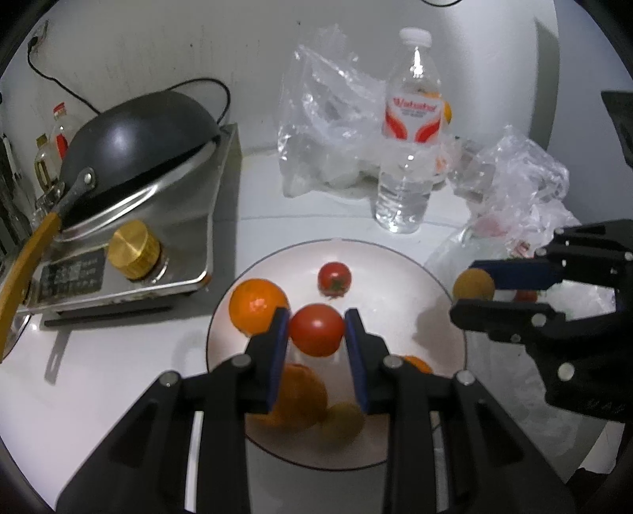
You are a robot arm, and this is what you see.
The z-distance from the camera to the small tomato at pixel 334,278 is 188 mm.
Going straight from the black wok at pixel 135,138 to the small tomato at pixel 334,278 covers 282 mm.
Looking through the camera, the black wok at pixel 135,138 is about 207 mm away.
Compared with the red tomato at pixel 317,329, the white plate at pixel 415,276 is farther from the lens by 78 mm.
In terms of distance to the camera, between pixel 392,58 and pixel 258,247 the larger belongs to pixel 392,58.
